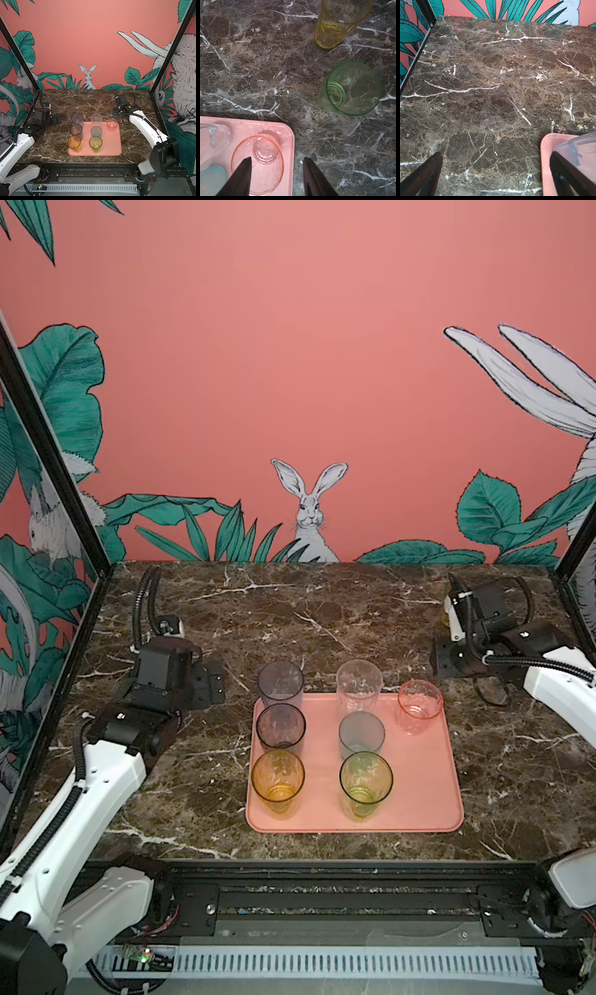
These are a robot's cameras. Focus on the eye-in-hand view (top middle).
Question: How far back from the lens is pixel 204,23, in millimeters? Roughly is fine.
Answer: 268

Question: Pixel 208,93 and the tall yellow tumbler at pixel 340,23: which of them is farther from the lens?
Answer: pixel 208,93

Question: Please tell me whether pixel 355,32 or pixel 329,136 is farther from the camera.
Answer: pixel 355,32

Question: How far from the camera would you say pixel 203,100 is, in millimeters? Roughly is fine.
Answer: 243

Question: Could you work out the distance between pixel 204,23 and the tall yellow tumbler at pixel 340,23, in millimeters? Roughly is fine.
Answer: 344

